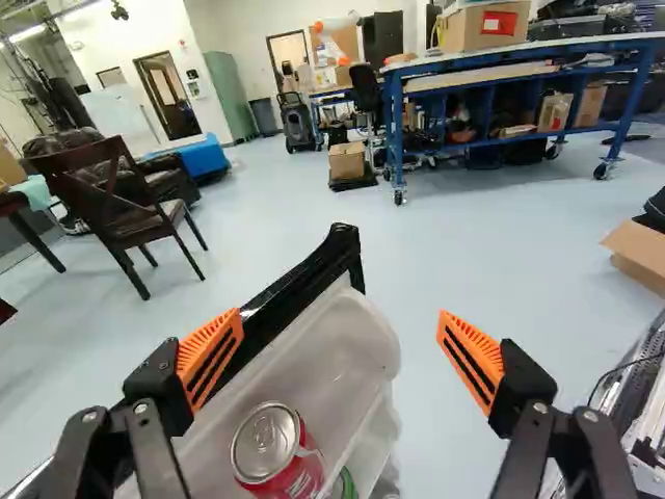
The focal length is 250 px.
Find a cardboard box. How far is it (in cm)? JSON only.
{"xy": [468, 34], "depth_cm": 149.9}
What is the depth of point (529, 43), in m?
1.55
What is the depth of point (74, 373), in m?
1.18
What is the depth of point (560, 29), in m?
1.57
